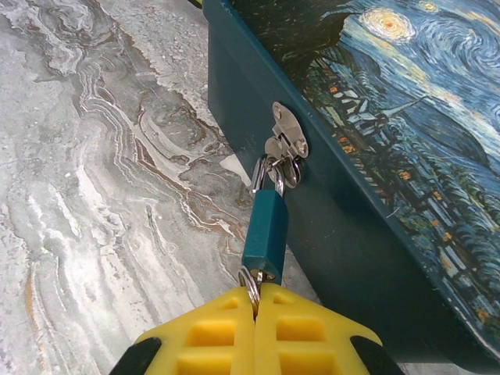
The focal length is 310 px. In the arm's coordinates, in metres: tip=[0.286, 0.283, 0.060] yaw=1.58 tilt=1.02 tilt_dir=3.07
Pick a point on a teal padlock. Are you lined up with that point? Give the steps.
Teal padlock: pixel (266, 230)
Going straight down, the gripper lands at: (254, 303)
Offset right in the picture ≈ 0.001 m
Offset up in the picture ≈ 0.017 m
Picture right, in the arm's axes = (cos(yaw), sin(yaw)) = (cos(1.58), sin(1.58)) = (-0.009, 1.000)
Picture up, in the arm's axes = (-sin(yaw), cos(yaw)) = (-1.000, -0.009)
Move = offset right × picture right + offset up × picture up = 0.001 × (-0.009, 1.000) + 0.017 × (-1.000, -0.009) = (-0.017, 0.001) m
New position = tip + move = (0.286, 0.283) + (-0.017, 0.001) = (0.269, 0.284) m
Distance to move = √((-0.017)² + 0.001²) = 0.017 m
Lined up (within 0.02 m)? 0.017 < 0.02, so yes
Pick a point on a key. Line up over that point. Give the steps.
Key: pixel (251, 283)
Going straight down, the gripper lands at: (254, 303)
Offset right in the picture ≈ -0.002 m
Offset up in the picture ≈ 0.003 m
Picture right, in the arm's axes = (cos(yaw), sin(yaw)) = (cos(1.58), sin(1.58)) = (-0.009, 1.000)
Picture up, in the arm's axes = (-sin(yaw), cos(yaw)) = (-1.000, -0.009)
Move = offset right × picture right + offset up × picture up = -0.002 × (-0.009, 1.000) + 0.003 × (-1.000, -0.009) = (-0.003, -0.002) m
New position = tip + move = (0.286, 0.283) + (-0.003, -0.002) = (0.283, 0.281) m
Distance to move = √((-0.003)² + (-0.002)²) = 0.004 m
Lined up already (within 0.02 m)? 0.004 < 0.02, so yes
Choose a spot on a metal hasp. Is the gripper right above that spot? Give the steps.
Metal hasp: pixel (287, 129)
Going straight down, the gripper lands at: (254, 303)
Offset right in the picture ≈ 0.011 m
Offset up in the picture ≈ 0.055 m
Picture right, in the arm's axes = (cos(yaw), sin(yaw)) = (cos(1.58), sin(1.58)) = (-0.009, 1.000)
Picture up, in the arm's axes = (-sin(yaw), cos(yaw)) = (-1.000, -0.009)
Move = offset right × picture right + offset up × picture up = 0.011 × (-0.009, 1.000) + 0.055 × (-1.000, -0.009) = (-0.055, 0.011) m
New position = tip + move = (0.286, 0.283) + (-0.055, 0.011) = (0.231, 0.294) m
Distance to move = √((-0.055)² + 0.011²) = 0.056 m
Lined up (within 0.02 m)? 0.056 ≥ 0.02, so no
